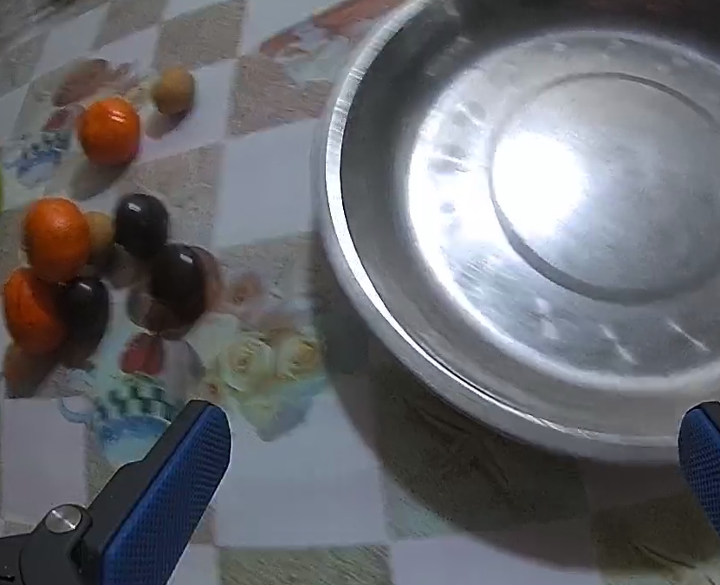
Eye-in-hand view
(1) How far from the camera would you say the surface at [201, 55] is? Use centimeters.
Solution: Around 28.6cm.
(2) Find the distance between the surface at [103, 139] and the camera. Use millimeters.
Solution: I'd estimate 245mm.
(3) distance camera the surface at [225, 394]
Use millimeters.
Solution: Around 202mm.
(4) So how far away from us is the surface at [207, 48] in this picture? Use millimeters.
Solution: The surface at [207, 48] sits about 287mm away.
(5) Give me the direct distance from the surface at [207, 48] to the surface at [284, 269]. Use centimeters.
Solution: Roughly 16.5cm in a straight line.
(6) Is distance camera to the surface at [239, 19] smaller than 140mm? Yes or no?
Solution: no
